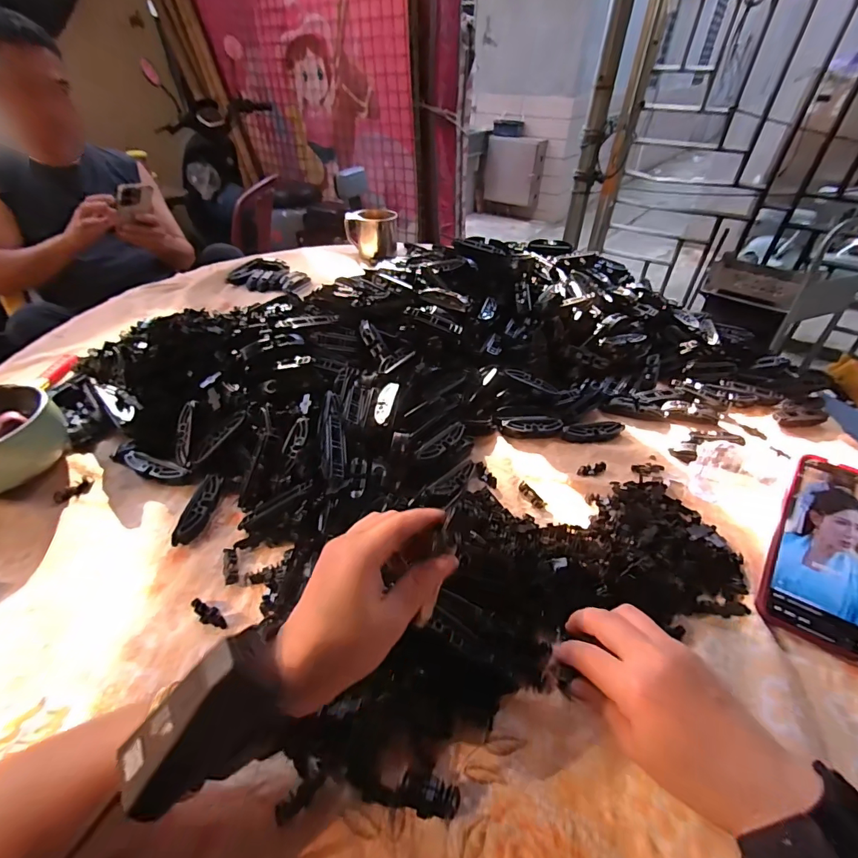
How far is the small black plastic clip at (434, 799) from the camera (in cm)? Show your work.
Endpoints: (402, 795), (460, 795)
Real size ≈ 3.5 cm
Apparent size = 460 - 402 = 58 px
Focal length ≈ 430 px
Depth = focal length * real size / apparent size = 430 * 3.5 / 58 = 25.9 cm
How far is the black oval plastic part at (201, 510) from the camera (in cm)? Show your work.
Endpoints: (217, 474), (176, 547)
Real size ≈ 7.8 cm
Apparent size = sqrt((217 - 176)^2 + (547 - 474)^2) = 84 px
Depth = focal length * real size / apparent size = 430 * 7.8 / 84 = 39.9 cm
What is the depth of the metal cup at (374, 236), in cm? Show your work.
Endpoints: (370, 208), (370, 264)
Real size ≈ 12.9 cm
Apparent size = 264 - 208 = 56 px
Depth = focal length * real size / apparent size = 430 * 12.9 / 56 = 99.1 cm
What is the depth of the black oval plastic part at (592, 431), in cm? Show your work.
Endpoints: (560, 435), (624, 429)
Real size ≈ 7.7 cm
Apparent size = sqrt((624 - 560)^2 + (435 - 429)^2) = 64 px
Depth = focal length * real size / apparent size = 430 * 7.7 / 64 = 51.7 cm
